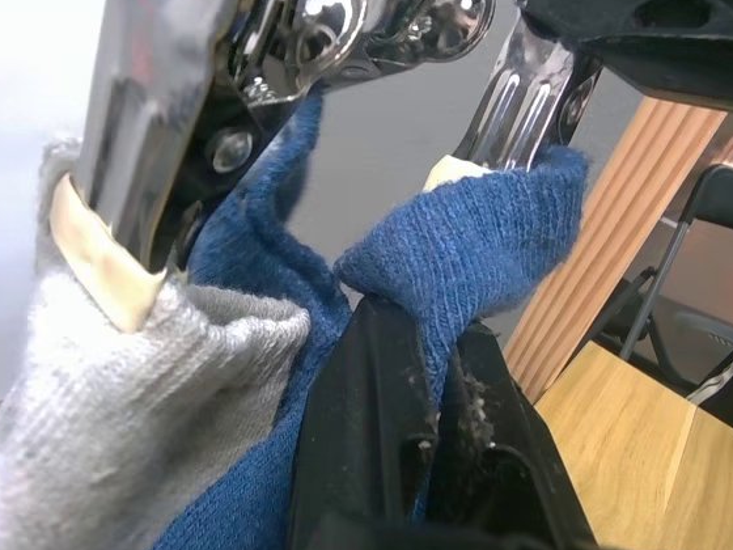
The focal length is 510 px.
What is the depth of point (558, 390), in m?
0.381
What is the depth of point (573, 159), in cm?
8.9
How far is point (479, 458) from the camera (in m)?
0.062
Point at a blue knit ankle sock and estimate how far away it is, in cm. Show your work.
Position in the image: (462, 252)
Opposite edges: (433, 192), (525, 297)
Span in pixels = √((525 − 433)² + (297 − 192)²) = 140 px
Actual span ≈ 2.3 cm
Depth = focal length × actual span ÷ span in pixels = 510 × 2.3 ÷ 140 = 8.4 cm
